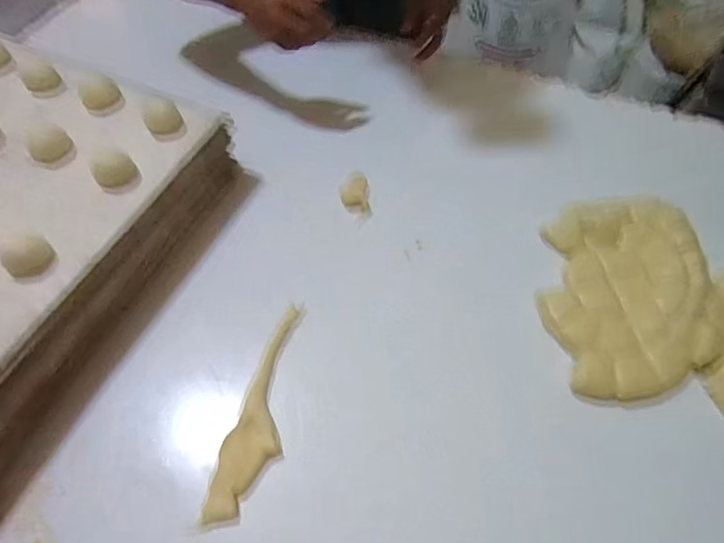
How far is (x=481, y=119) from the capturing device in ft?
2.941

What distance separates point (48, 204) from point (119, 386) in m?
0.238

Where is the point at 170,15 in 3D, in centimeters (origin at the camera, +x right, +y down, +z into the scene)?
(-47.7, -63.5, 124.5)

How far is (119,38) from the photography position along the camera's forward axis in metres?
1.127

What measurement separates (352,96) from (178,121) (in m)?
0.355

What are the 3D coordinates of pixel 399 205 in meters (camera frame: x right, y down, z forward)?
(0.057, -0.101, 0.777)

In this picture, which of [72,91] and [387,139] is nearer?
[72,91]

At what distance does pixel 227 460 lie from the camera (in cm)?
52.9

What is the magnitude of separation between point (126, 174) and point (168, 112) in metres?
0.111

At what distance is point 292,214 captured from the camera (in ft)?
2.479

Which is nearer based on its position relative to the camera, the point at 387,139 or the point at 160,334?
the point at 160,334

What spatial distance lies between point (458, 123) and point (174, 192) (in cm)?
50.6

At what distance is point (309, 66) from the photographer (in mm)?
939

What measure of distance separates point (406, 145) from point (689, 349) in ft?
1.650

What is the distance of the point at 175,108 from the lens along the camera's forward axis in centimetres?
67.4

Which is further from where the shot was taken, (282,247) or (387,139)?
(387,139)

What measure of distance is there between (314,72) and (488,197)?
0.400 meters

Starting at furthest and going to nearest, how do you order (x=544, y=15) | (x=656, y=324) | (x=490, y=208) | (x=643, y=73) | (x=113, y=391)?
1. (x=544, y=15)
2. (x=643, y=73)
3. (x=490, y=208)
4. (x=656, y=324)
5. (x=113, y=391)

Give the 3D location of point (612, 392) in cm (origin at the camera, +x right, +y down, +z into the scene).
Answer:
(29.0, 14.1, 59.3)

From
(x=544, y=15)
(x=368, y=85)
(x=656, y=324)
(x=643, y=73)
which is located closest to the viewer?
(x=656, y=324)

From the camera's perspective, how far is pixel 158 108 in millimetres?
662

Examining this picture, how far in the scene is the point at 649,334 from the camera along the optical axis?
0.637 metres

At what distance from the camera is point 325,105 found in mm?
898
